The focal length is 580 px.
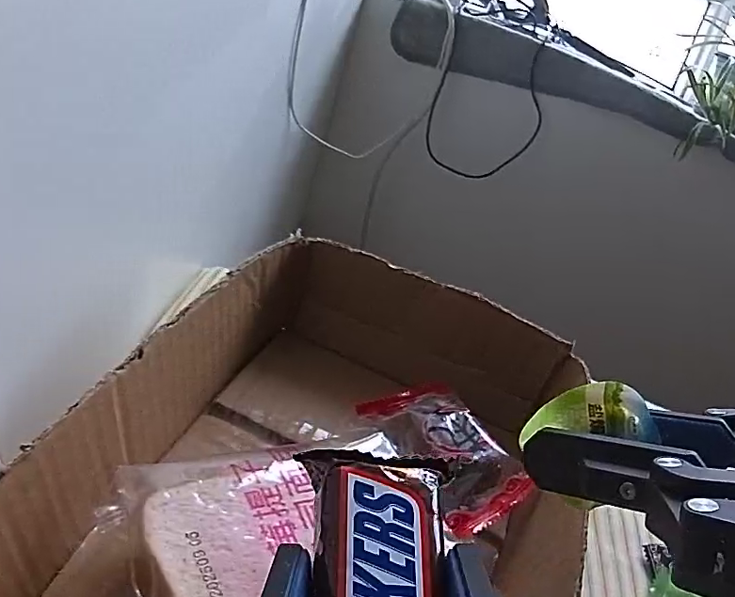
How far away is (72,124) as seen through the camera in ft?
0.592

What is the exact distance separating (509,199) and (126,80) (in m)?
0.576

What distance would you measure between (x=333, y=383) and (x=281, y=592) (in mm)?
210

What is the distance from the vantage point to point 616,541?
10.31 inches

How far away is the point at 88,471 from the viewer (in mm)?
181

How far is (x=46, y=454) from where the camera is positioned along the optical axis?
0.510 feet

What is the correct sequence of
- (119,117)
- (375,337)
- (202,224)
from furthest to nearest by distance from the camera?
(202,224) → (375,337) → (119,117)

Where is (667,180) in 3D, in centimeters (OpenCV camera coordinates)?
(37.7, -16.6, 66.2)

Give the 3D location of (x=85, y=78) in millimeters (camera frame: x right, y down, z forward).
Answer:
(-98, -82, 178)

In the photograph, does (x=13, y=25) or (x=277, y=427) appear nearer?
(x=13, y=25)

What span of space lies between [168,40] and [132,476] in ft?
0.602

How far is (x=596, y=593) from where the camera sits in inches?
9.08

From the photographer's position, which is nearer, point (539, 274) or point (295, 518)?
point (295, 518)

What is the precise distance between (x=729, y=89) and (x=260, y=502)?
2.350 feet

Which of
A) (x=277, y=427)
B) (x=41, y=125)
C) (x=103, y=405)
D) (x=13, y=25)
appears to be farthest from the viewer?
(x=277, y=427)

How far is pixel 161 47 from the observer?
227 millimetres

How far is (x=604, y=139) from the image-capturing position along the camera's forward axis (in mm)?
659

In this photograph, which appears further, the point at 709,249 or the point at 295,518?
the point at 709,249

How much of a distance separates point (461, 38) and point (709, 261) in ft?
1.431

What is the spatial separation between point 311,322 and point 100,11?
20.4 cm

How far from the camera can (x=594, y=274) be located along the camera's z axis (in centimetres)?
73.4

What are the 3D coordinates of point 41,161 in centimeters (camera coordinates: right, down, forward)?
(-10.7, -5.1, 16.9)

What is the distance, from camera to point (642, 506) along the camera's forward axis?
126 mm
